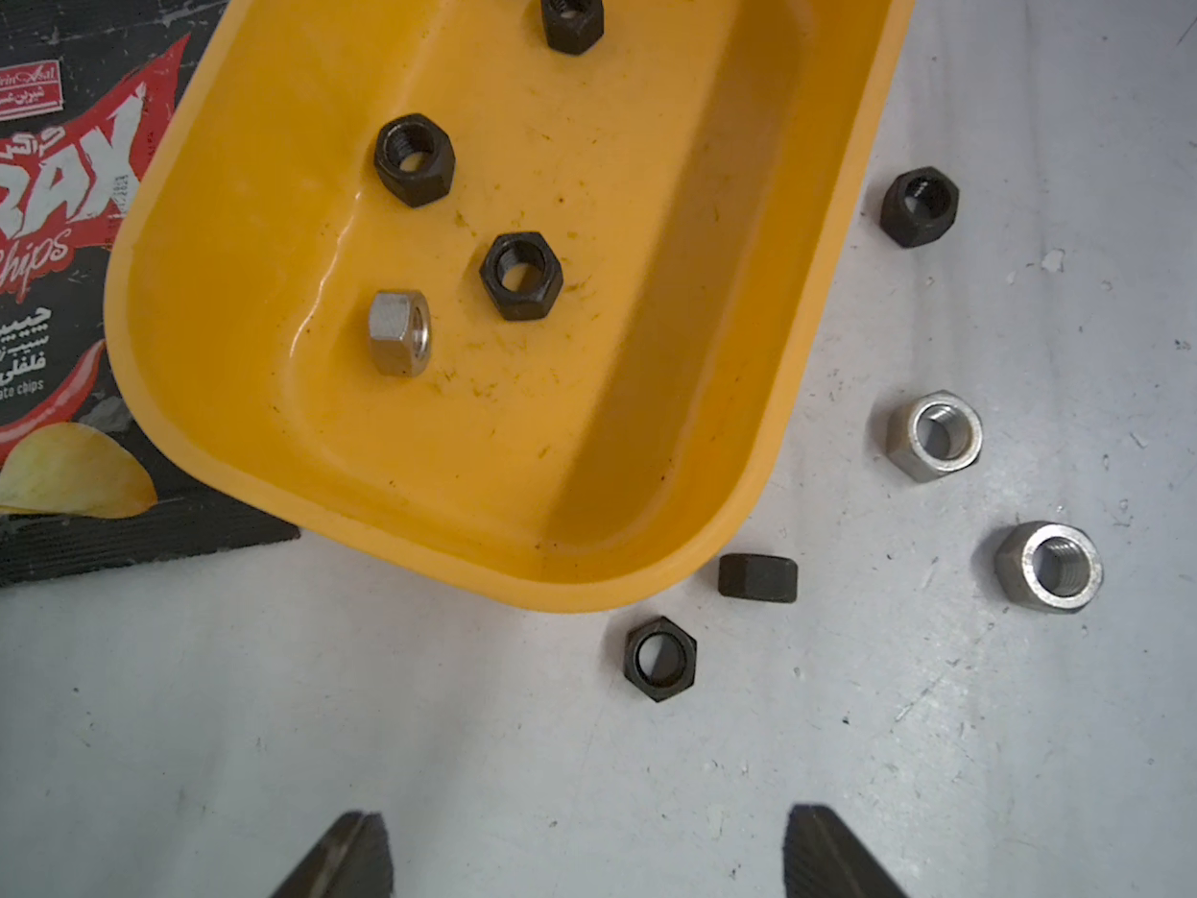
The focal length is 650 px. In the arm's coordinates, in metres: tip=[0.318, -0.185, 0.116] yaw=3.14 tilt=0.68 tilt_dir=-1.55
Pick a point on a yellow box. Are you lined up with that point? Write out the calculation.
Yellow box: pixel (703, 288)
Where the gripper would land, going straight down: (568, 719)
Error right in the image ≈ 0.045 m
Error up in the image ≈ 0.126 m
Image right, in the arm's axes = (cos(yaw), sin(yaw)) = (cos(3.14), sin(3.14)) = (-1.000, 0.002)
Image up, in the arm's axes = (-sin(yaw), cos(yaw)) = (-0.002, -1.000)
Move = error right * image right + error up * image up = 0.045 * (-1.000, 0.002) + 0.126 * (-0.002, -1.000) = (-0.045, -0.126) m
Target = tip + move = (0.318, -0.185) + (-0.045, -0.126) = (0.273, -0.311) m
Distance to move = sqrt((-0.045)^2 + (-0.126)^2) = 0.134 m
Lined up (within 0.02 m)? 0.134 >= 0.02, so no
